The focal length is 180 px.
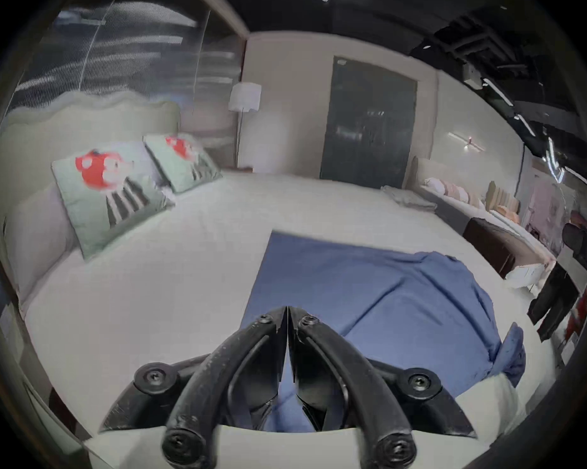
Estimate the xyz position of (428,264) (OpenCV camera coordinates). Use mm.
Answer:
(382, 87, 413)

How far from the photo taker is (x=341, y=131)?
236.7 centimetres

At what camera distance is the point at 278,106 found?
7.356 ft

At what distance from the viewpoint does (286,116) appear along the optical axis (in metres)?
2.313

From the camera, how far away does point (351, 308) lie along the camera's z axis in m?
0.301

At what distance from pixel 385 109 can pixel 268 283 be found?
3.068m

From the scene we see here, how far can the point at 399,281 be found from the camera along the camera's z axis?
36.4 cm

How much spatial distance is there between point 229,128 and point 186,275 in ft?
8.249

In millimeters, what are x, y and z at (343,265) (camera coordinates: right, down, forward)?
(118, 73, 410)

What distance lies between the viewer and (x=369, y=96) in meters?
2.034

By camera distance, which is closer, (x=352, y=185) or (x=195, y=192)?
(x=195, y=192)

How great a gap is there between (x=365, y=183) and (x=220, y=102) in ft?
8.108

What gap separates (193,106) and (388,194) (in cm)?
195.4

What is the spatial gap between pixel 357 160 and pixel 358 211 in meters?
2.206

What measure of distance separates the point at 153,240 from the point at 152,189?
24.8 cm

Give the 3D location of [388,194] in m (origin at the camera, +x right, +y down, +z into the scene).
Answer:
(0.659, -0.275, 1.122)

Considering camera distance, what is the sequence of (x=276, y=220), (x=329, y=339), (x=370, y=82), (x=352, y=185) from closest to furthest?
(x=329, y=339) < (x=276, y=220) < (x=352, y=185) < (x=370, y=82)

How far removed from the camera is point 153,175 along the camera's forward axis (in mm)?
703

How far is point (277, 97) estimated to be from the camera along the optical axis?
7.110 feet

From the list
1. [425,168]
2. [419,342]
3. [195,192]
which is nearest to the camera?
[419,342]

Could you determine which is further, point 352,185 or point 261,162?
point 261,162

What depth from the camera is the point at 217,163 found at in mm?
2049

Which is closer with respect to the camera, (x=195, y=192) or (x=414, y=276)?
(x=414, y=276)
